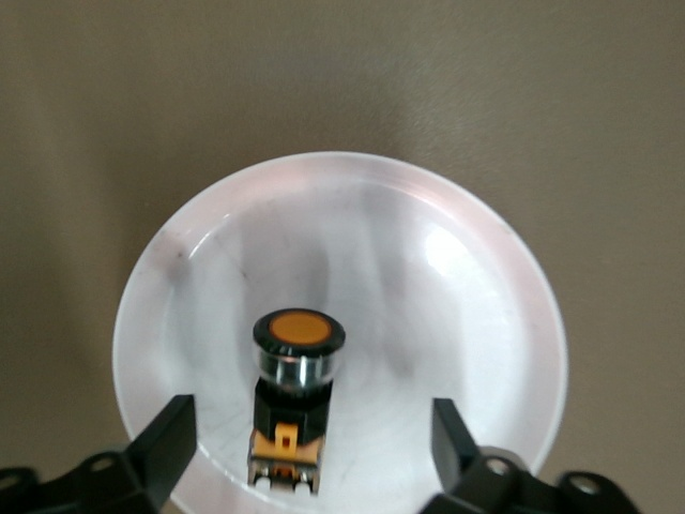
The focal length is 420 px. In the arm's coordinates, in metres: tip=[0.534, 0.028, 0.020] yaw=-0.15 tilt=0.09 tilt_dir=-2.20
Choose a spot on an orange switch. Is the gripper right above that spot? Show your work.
Orange switch: at (294, 402)
Going straight down, the gripper lands at: (317, 409)
Error right in the picture ≈ -0.007 m
Error up in the picture ≈ 0.011 m
Picture right, in the arm's axes = (cos(yaw), sin(yaw)) = (cos(-0.15), sin(-0.15)) = (0.989, -0.149)
Picture up, in the arm's axes = (-sin(yaw), cos(yaw)) = (0.149, 0.989)
Move = error right · picture right + error up · picture up = -0.007 · (0.989, -0.149) + 0.011 · (0.149, 0.989) = (-0.005, 0.012) m
Goal = tip + move = (0.534, 0.028) + (-0.005, 0.012) = (0.529, 0.040) m
Length of the move = √((-0.005)² + 0.012²) = 0.013 m
Lined up (within 0.02 m)? 0.013 < 0.02, so yes
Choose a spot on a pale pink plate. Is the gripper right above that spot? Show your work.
Pale pink plate: at (460, 290)
Going straight down, the gripper lands at: (317, 409)
Error right in the picture ≈ 0.057 m
Error up in the picture ≈ 0.045 m
Picture right, in the arm's axes = (cos(yaw), sin(yaw)) = (cos(-0.15), sin(-0.15)) = (0.989, -0.149)
Picture up, in the arm's axes = (-sin(yaw), cos(yaw)) = (0.149, 0.989)
Move = error right · picture right + error up · picture up = 0.057 · (0.989, -0.149) + 0.045 · (0.149, 0.989) = (0.063, 0.036) m
Goal = tip + move = (0.534, 0.028) + (0.063, 0.036) = (0.597, 0.064) m
Length of the move = √(0.063² + 0.036²) = 0.073 m
Lined up (within 0.02 m)? 0.073 ≥ 0.02, so no
